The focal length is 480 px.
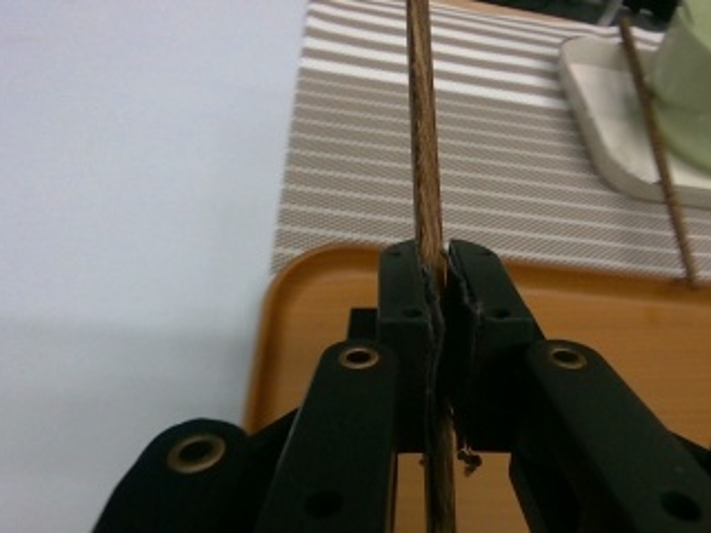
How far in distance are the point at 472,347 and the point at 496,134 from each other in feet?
0.720

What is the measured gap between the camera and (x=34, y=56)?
0.240 meters

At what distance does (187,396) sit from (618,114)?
0.989 feet

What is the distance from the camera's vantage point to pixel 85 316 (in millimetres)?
175

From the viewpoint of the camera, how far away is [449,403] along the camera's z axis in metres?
0.087

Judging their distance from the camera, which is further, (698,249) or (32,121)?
(698,249)

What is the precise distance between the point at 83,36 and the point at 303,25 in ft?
0.395

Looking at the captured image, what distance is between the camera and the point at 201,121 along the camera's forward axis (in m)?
0.233

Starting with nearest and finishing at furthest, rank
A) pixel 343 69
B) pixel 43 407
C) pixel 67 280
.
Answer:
1. pixel 43 407
2. pixel 67 280
3. pixel 343 69

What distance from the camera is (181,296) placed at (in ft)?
0.606

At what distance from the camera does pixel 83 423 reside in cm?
15.4

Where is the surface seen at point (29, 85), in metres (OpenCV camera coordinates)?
(-0.148, -0.083, 0.228)

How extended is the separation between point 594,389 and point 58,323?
173 mm

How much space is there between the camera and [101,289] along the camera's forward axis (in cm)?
18.1

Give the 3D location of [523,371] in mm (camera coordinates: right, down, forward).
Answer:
(26, 16, 72)

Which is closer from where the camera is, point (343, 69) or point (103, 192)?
point (103, 192)

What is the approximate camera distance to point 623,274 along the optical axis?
203mm

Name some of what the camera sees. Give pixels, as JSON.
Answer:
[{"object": "brown chopstick", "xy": [425, 156]}]
